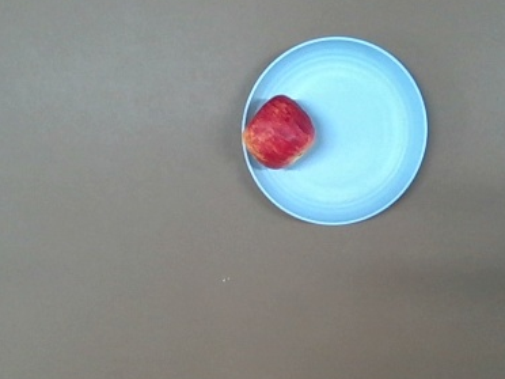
Give me the width of the apple at (280, 133), please.
6.7 centimetres
